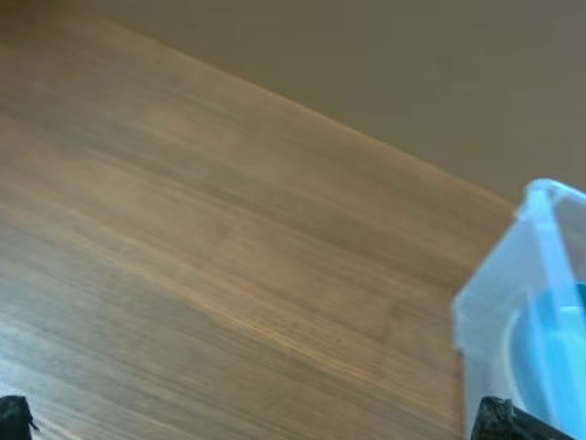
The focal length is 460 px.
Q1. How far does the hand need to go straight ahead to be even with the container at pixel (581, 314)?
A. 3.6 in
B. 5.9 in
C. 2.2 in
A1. B

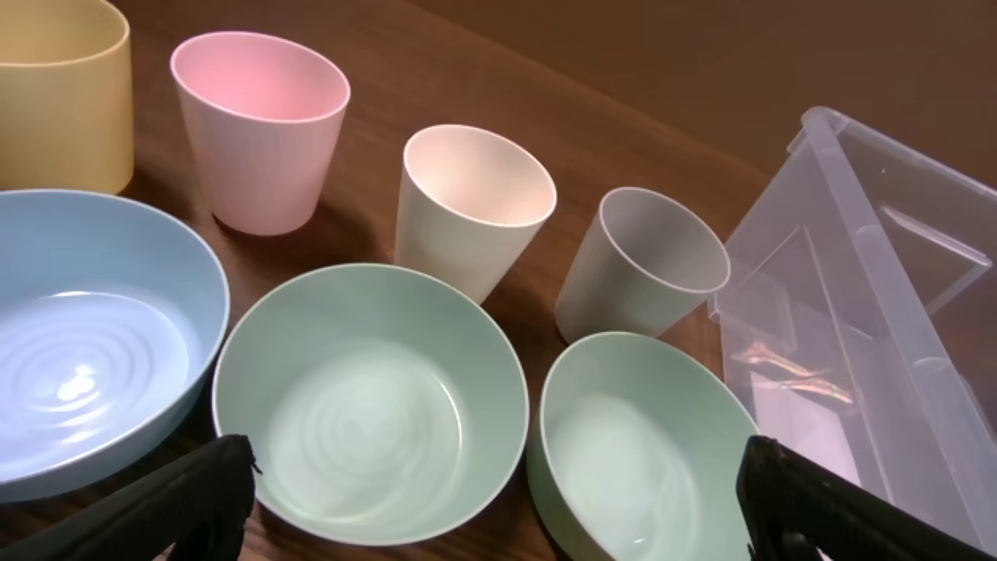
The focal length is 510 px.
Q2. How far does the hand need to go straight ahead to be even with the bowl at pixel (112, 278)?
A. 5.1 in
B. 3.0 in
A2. A

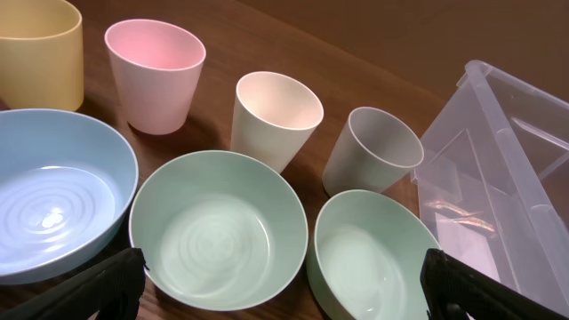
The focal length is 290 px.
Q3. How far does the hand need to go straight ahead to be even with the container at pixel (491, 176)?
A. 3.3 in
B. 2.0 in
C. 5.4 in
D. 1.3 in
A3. C

